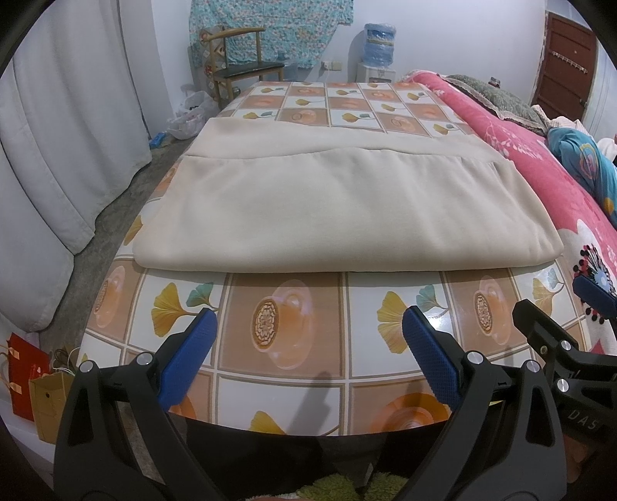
**Question:** Given 20 centimetres, is the tiled leaf-and-cup oilcloth at (282, 332) nearer the camera than that? (Use "absent" if it's out of view.)
**Answer:** yes

**Question:** Which is nearer to the camera, would you say: the spot at pixel (167, 359) or the large cream garment at (339, 208)? (Use "absent" if it's out of view.)
**Answer:** the spot at pixel (167, 359)

**Question:** distance from the wooden chair at (239, 66) to the spot at pixel (494, 281)? (Use "absent" if it's out of view.)
**Answer:** 186.5 centimetres

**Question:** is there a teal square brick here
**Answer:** no

